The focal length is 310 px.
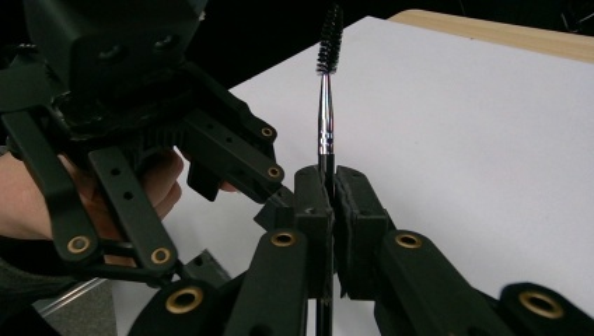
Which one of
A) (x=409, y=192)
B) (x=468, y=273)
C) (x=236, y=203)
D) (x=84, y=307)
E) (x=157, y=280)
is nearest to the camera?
(x=157, y=280)

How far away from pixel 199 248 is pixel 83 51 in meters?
0.209

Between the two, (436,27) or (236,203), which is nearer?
(236,203)

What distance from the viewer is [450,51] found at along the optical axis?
38.9 centimetres

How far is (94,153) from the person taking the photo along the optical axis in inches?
4.20

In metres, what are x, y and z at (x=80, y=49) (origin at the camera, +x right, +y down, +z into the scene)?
(-0.070, -0.038, 0.098)

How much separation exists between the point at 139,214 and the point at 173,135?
4.4 centimetres

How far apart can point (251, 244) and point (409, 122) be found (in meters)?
0.200

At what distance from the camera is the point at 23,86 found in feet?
0.360

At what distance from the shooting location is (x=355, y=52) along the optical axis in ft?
1.477

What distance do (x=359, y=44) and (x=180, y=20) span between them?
15.61 inches

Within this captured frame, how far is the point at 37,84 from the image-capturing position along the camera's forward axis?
11.2cm

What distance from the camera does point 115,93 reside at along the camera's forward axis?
4.71 inches

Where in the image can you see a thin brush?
(324, 90)

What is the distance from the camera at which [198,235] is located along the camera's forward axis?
28.5cm

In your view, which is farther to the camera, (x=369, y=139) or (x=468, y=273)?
(x=369, y=139)

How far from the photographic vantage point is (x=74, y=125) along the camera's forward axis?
10.6 centimetres

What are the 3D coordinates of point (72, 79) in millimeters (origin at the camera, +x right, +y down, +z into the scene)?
(-78, -31, 105)
